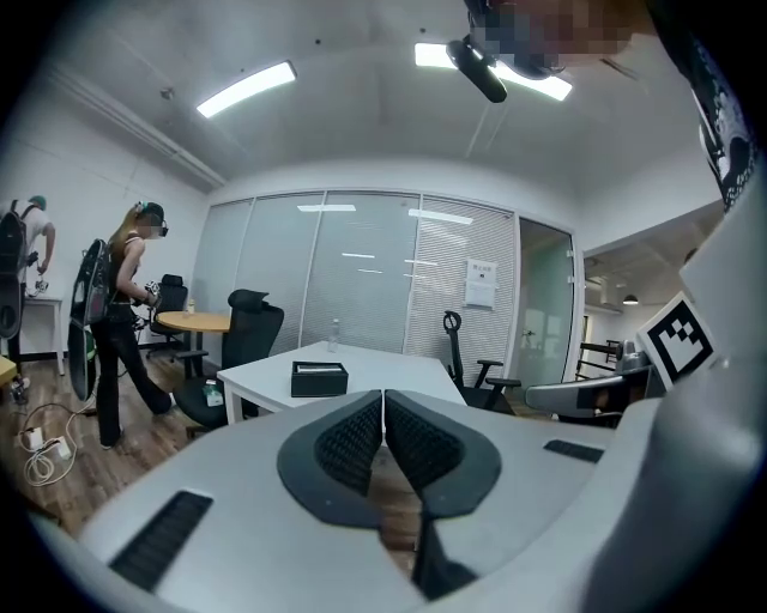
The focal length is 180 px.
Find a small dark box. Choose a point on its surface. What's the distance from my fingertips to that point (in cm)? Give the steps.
Where the fingertips would meet: pixel (393, 387), depth ≈ 11.0 cm
Small dark box: pixel (320, 381), depth ≈ 59.6 cm
Ahead = object depth - fingertip depth = 59.6 - 11.0 = 48.6 cm
Right of the fingertips ≈ -22.2 cm
Down from the fingertips ≈ 22.0 cm
Total distance = √(ahead² + right² + down²) = √(48.6² + (-22.2)² + 22.0²) = 57.8 cm
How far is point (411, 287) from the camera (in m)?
1.732
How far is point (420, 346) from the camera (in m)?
1.696
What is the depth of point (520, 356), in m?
1.702
